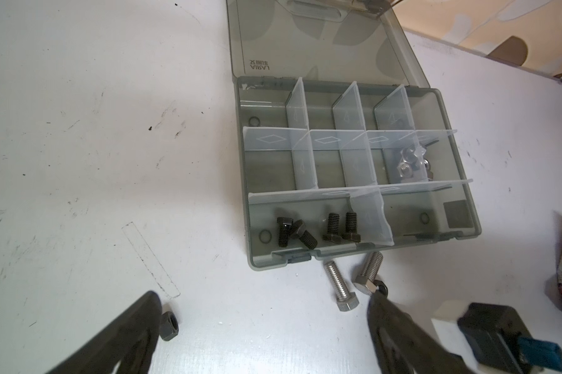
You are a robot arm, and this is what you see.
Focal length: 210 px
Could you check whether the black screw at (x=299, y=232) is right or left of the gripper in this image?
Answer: right
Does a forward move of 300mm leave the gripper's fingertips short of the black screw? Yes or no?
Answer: no
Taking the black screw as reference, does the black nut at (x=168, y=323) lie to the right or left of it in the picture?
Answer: left
